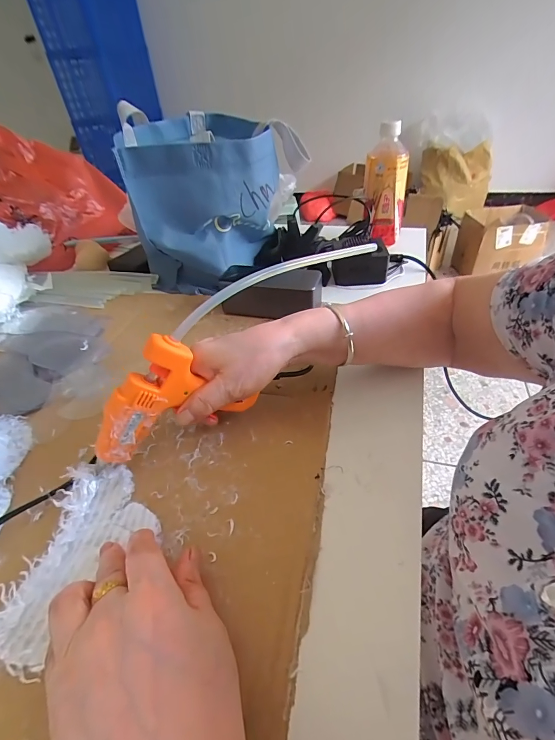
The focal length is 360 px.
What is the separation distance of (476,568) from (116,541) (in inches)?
9.36

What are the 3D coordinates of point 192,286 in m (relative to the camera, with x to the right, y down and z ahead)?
(-0.132, -0.130, 0.558)

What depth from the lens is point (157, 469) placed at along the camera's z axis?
0.309 m

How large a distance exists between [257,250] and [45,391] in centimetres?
38.6

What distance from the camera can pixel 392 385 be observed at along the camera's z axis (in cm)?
38.5

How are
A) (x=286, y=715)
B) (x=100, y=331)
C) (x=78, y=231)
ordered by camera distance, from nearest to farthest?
(x=286, y=715) → (x=100, y=331) → (x=78, y=231)

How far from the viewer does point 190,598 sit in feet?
0.673

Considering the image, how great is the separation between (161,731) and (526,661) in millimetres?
155

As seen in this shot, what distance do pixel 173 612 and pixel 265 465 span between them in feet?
0.456

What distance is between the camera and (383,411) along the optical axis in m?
0.356

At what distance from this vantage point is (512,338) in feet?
0.907

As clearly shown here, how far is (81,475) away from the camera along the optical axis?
29.9cm

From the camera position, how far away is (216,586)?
0.772ft

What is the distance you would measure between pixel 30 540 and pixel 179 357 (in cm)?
17.4

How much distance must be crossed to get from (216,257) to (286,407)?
27.5cm

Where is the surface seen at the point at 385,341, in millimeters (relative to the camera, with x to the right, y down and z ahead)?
(101, -26, 336)

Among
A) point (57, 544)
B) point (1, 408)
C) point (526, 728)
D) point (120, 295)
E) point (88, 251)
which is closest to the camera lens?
point (526, 728)

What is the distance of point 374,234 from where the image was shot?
62.0 centimetres

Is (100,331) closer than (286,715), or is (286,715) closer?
(286,715)

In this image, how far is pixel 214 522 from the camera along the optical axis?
26.9cm

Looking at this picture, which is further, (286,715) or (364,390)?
(364,390)

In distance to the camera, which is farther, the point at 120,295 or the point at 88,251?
the point at 88,251

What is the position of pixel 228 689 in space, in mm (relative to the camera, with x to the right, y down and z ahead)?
(-22, 143, 161)
